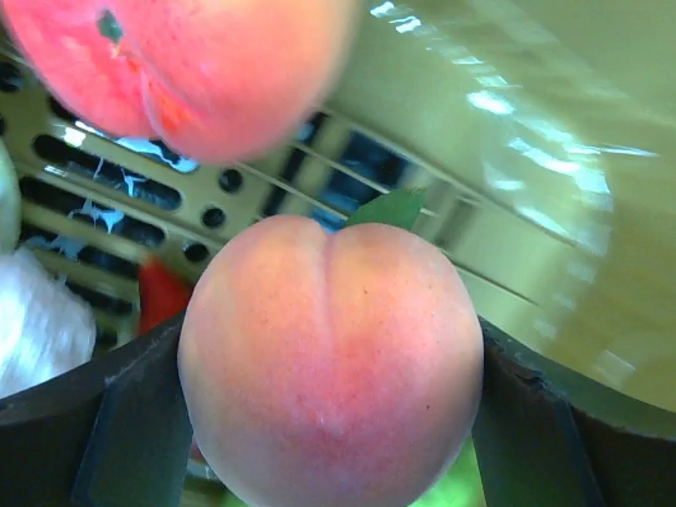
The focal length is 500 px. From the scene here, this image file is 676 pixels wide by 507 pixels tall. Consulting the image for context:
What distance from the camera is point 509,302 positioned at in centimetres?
23.4

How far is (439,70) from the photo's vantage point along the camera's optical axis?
185 mm

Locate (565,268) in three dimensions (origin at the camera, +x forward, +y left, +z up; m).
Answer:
(0.231, -0.107, -0.007)

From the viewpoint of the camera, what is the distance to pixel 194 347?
0.346ft

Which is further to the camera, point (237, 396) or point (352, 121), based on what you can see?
point (352, 121)

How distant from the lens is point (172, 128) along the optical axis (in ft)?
0.372

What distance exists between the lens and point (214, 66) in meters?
0.098

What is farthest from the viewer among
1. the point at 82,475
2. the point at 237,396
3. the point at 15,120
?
the point at 15,120

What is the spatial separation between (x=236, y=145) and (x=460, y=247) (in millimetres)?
129

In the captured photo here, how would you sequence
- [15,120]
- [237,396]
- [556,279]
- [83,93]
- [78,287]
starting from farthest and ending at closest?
[556,279], [78,287], [15,120], [83,93], [237,396]

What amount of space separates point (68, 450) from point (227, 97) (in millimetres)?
71

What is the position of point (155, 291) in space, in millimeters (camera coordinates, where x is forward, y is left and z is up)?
(178, 65, -13)

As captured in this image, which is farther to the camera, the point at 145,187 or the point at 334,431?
the point at 145,187

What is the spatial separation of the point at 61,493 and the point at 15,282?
86 mm

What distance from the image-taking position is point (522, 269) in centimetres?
22.9

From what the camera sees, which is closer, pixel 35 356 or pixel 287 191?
pixel 35 356

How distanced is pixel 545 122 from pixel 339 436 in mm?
165

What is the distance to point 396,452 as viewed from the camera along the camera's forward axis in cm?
9.6

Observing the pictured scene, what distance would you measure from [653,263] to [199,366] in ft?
0.608

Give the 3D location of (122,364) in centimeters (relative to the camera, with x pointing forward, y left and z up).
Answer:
(9.8, 4.3, -2.2)

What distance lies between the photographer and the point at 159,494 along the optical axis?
10.6cm

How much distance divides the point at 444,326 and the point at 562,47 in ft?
0.403

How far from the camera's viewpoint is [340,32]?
0.109 m
